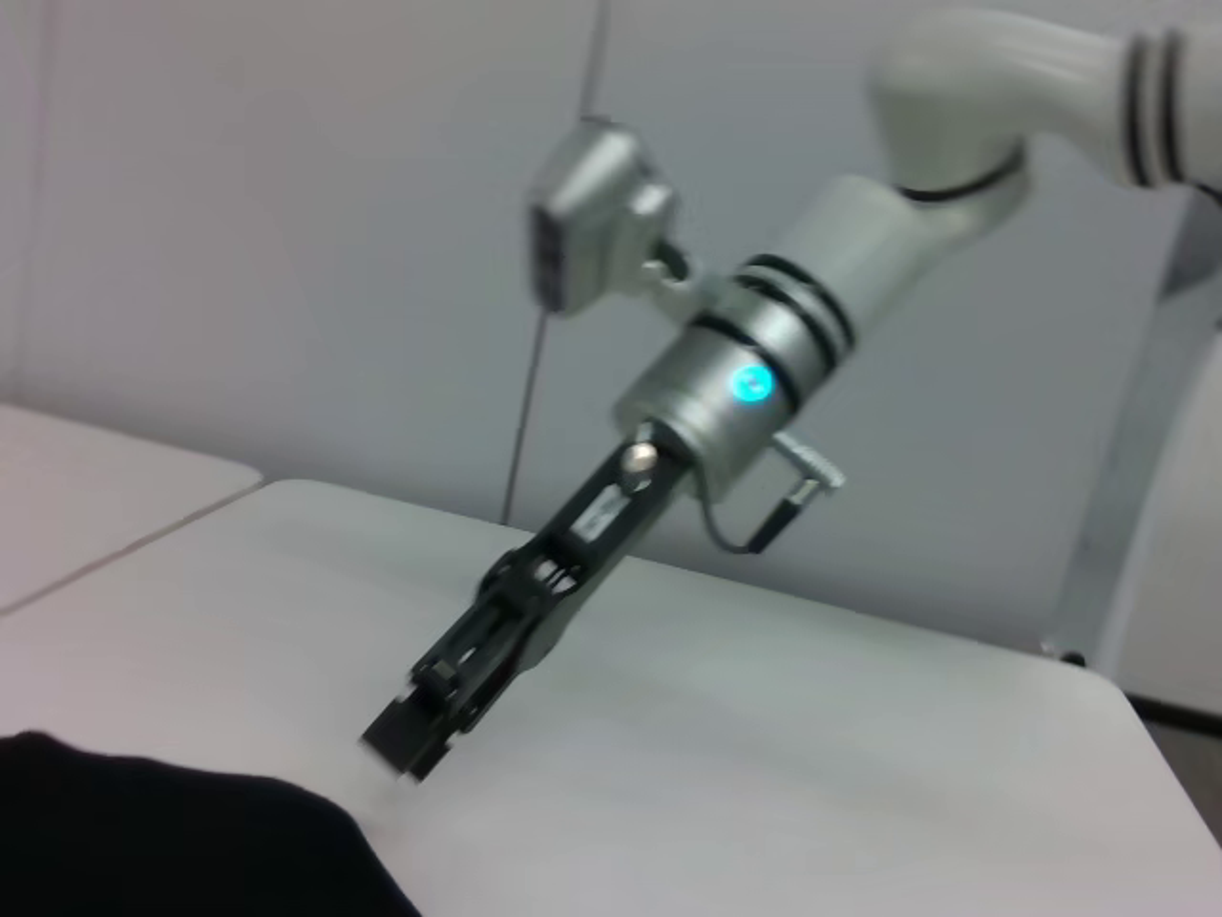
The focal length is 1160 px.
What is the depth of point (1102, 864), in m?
0.522
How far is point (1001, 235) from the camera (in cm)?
76.1
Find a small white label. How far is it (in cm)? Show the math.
Position in the image: (608, 505)
Edge pixels: (581, 535), (620, 491)
Span in the image = sqrt((620 - 581)^2 + (535 - 491)^2) = 59 px
True span ≈ 2.2 cm
Distance = focal length * true span / span in the image = 1160 * 2.2 / 59 = 43.3 cm
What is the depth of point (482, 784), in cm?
49.1
